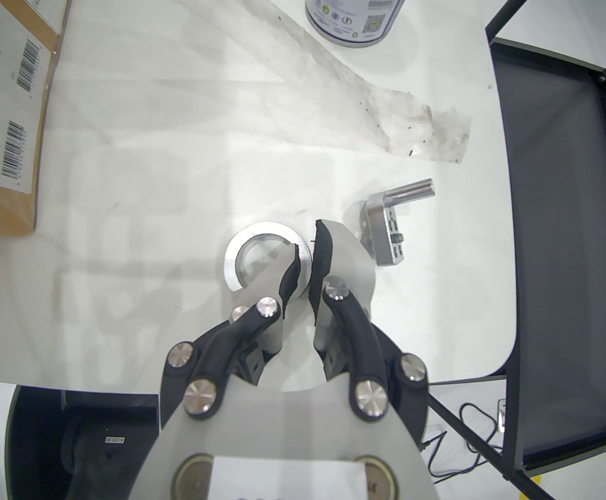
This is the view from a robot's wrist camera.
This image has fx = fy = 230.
Can you tell how far the bracket at column 383, row 232 is from the camera?
Options: 5.6 cm | 12.3 cm | 1.2 cm | 2.6 cm
-> 12.3 cm
By what amount is the point at column 224, row 21 deeper than the point at column 164, row 450?
Options: 9.8 cm | 20.4 cm
-> 9.8 cm
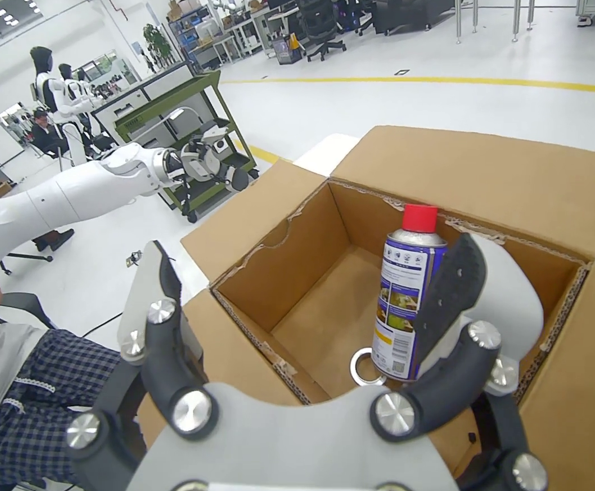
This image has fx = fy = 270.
Can you tell how far the spray can at column 404, row 301 is from the camera?
Options: 15.1 cm | 28.3 cm
-> 28.3 cm
By what amount is the point at column 370, row 317 deeper than the point at column 580, row 291?
Options: 44.7 cm | 21.2 cm | 94.6 cm | 200.1 cm
-> 21.2 cm
